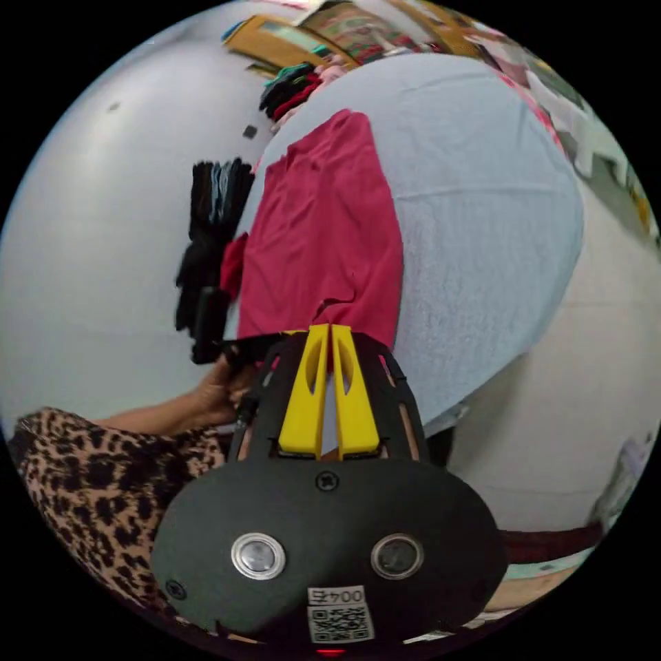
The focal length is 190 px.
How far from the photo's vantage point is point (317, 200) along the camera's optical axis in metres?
0.323

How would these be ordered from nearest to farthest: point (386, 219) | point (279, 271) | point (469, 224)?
point (469, 224), point (386, 219), point (279, 271)

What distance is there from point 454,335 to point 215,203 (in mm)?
1084

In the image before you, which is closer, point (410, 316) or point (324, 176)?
point (410, 316)

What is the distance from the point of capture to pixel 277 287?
42.2 centimetres

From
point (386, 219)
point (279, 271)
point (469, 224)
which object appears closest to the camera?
point (469, 224)

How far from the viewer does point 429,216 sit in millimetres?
200

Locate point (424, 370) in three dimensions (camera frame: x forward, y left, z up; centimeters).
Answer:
(20.9, -11.4, -3.8)

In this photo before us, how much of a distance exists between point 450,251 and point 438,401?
0.177 metres

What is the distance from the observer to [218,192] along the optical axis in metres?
0.694

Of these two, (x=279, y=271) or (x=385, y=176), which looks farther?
(x=279, y=271)

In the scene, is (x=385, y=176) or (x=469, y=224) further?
(x=385, y=176)

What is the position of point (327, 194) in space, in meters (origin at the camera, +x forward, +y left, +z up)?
(0.313, 0.003, 0.280)

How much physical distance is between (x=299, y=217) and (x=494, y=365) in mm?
452

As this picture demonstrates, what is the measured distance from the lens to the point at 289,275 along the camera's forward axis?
392mm

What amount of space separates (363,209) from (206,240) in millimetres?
830

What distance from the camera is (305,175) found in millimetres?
388

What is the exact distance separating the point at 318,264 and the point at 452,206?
0.232m

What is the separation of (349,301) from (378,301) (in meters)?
0.054

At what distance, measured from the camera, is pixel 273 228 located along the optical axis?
1.561ft

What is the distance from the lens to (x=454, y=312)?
186mm

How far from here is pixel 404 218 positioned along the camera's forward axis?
0.738ft

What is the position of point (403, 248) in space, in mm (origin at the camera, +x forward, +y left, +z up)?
(228, -101, 120)
